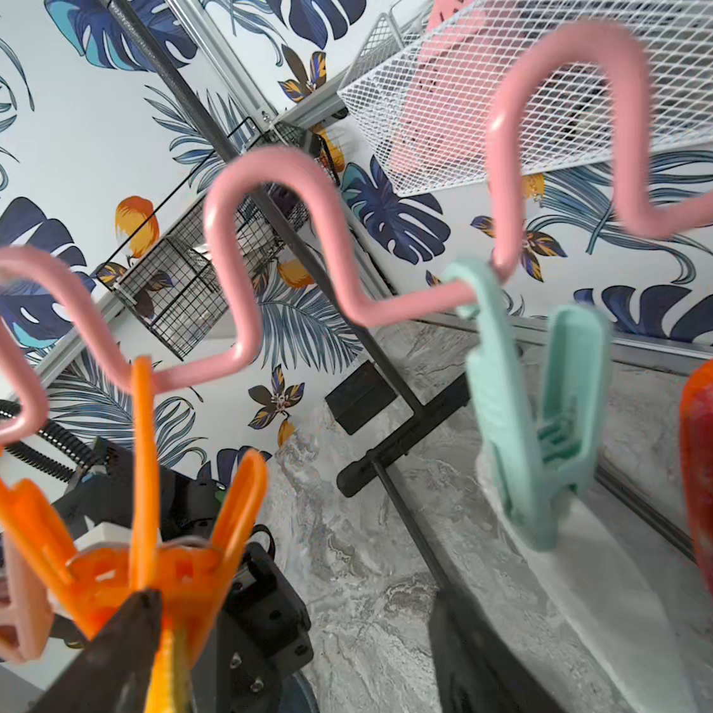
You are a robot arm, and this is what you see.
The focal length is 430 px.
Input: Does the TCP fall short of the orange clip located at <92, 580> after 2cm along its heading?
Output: No.
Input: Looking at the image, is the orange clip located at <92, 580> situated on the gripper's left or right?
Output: Left for the orange clip located at <92, 580>.
